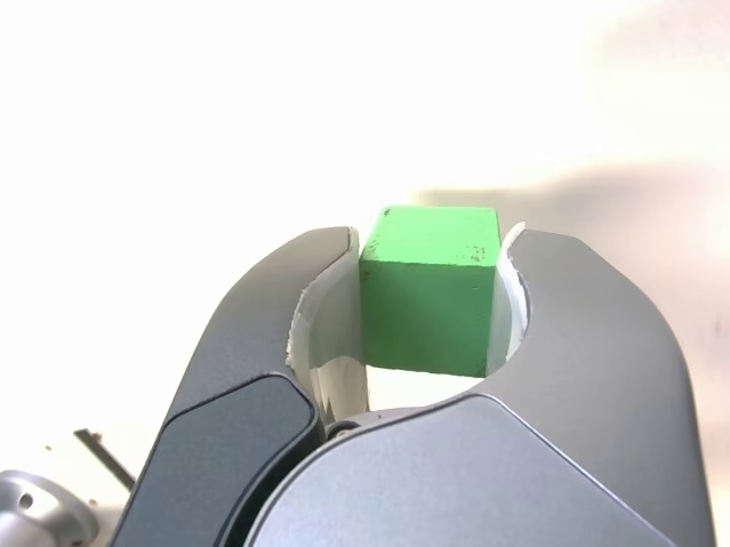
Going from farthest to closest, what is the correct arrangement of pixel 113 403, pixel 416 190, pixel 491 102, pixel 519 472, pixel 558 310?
pixel 113 403
pixel 416 190
pixel 491 102
pixel 558 310
pixel 519 472

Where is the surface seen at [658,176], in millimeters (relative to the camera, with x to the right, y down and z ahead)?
(109, -36, 165)

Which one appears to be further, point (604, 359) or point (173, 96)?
point (173, 96)

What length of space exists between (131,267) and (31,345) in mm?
122

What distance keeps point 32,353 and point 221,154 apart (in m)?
0.221

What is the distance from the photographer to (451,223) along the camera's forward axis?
0.130 metres

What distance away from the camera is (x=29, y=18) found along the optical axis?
0.189 meters

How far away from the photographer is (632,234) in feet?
0.582

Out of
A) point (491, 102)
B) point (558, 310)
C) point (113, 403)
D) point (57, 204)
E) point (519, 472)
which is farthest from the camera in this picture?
point (113, 403)

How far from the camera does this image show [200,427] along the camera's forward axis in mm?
68

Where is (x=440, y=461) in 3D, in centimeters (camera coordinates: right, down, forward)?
(0.9, 2.4, 5.6)

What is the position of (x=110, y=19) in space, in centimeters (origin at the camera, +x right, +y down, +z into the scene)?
(-10.5, -10.4, 18.0)

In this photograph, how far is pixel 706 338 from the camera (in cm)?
19.1

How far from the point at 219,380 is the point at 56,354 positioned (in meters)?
0.290

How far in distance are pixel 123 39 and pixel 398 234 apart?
15.2 centimetres

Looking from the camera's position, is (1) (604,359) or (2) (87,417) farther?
(2) (87,417)

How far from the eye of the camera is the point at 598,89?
0.155 metres

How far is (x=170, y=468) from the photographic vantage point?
6.3cm

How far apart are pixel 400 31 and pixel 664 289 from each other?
148 millimetres

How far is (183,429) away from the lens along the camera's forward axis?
0.068 m

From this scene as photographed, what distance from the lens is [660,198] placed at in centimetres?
16.9

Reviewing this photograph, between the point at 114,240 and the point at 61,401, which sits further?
the point at 61,401
